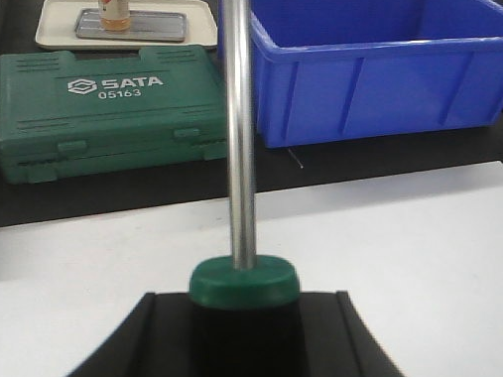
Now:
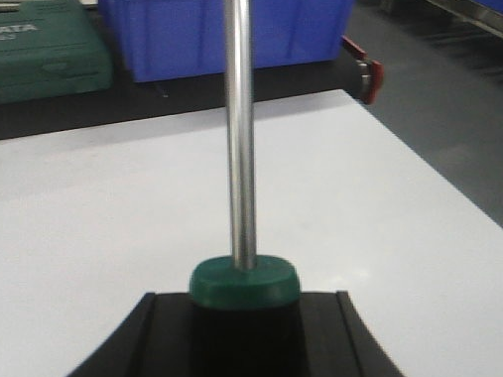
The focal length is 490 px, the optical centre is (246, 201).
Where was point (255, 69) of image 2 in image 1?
[399, 135]
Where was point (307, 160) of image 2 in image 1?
[476, 260]
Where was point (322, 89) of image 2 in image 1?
[478, 161]
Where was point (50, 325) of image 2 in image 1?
out of view
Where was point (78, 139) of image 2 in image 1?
[204, 215]
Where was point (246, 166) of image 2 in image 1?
moved
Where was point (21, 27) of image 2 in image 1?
[145, 80]
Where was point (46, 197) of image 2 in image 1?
hidden
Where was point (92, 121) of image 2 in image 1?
[218, 192]
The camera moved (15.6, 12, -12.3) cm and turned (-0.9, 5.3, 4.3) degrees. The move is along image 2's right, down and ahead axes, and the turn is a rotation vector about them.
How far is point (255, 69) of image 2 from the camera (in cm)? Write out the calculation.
Match in image 1: (399, 135)
Lens distortion: small
With the camera's turn undone = (399, 135) rotated by (0.9, -5.3, -4.3) degrees = (345, 119)
Shift in x = 345 - 255 = 90 px
Pixels from centre = 345 - 246 = 99 px
Depth = (focal length · move right - pixels from centre · move ahead) / shift = (490 · 15.6 - 99 · (-12.3)) / 90 = (7644 - (-1217.7)) / 90 = 8861.7 / 90 = 98.5 cm
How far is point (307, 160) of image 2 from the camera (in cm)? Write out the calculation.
Match in image 1: (476, 260)
Lens distortion: small
With the camera's turn undone = (476, 260) rotated by (0.9, -5.3, -4.3) degrees = (426, 235)
Shift in x = 426 - 307 = 119 px
Pixels from centre = 426 - 246 = 180 px
Depth = (focal length · move right - pixels from centre · move ahead) / shift = (490 · 15.6 - 180 · (-12.3)) / 119 = (7644 - (-2214)) / 119 = 9858 / 119 = 82.8 cm
